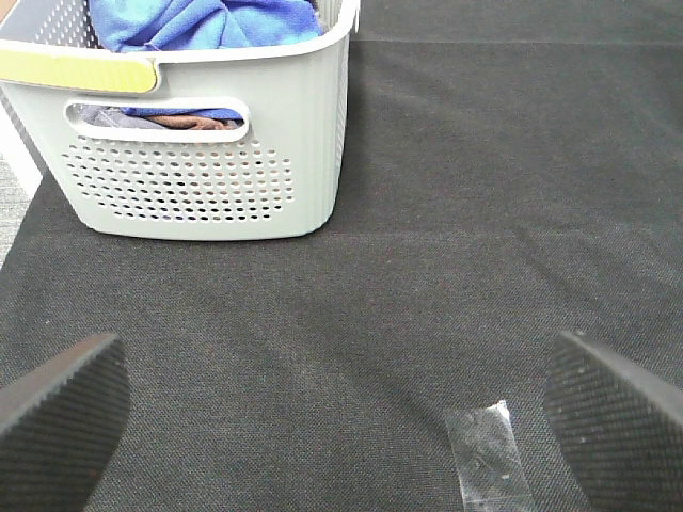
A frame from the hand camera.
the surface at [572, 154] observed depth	0.550 m
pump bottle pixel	Not visible
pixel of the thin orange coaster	Thin orange coaster not visible
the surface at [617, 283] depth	0.442 m
